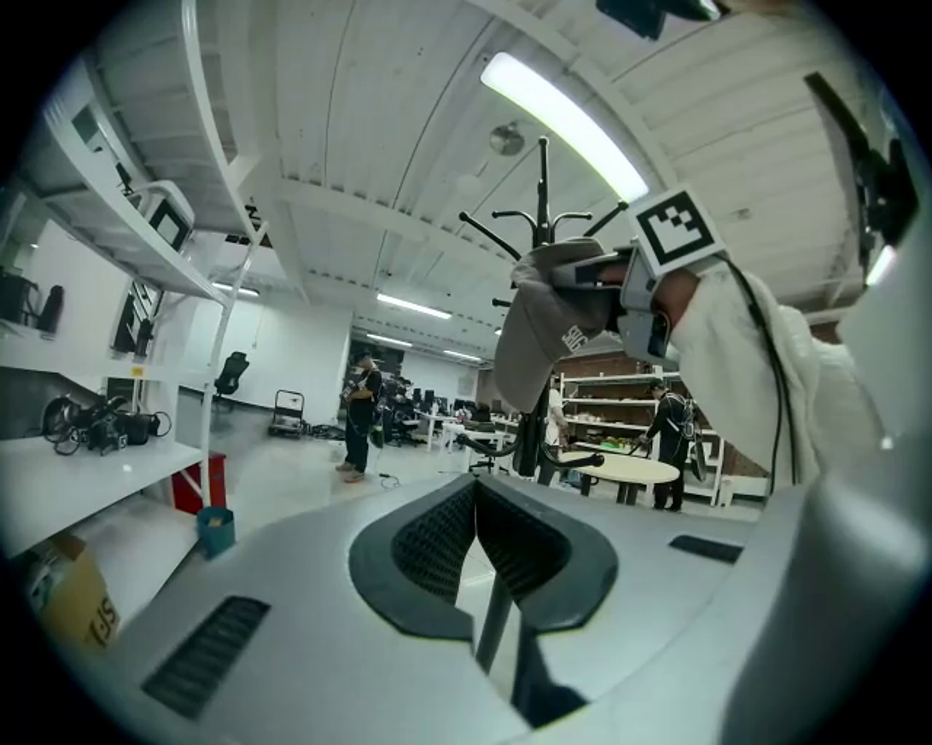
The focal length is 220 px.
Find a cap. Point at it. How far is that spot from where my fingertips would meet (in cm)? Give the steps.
Where the fingertips would meet: pixel (483, 472), depth ≈ 11.0 cm
Cap: pixel (548, 325), depth ≈ 25.3 cm
Ahead = object depth - fingertip depth = 25.3 - 11.0 = 14.3 cm
Right of the fingertips ≈ 8.9 cm
Down from the fingertips ≈ -10.9 cm
Total distance = sqrt(ahead^2 + right^2 + down^2) = sqrt(14.3^2 + 8.9^2 + (-10.9)^2) = 20.1 cm
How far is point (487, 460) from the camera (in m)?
3.45
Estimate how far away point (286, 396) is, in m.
3.28
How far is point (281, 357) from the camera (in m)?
3.69
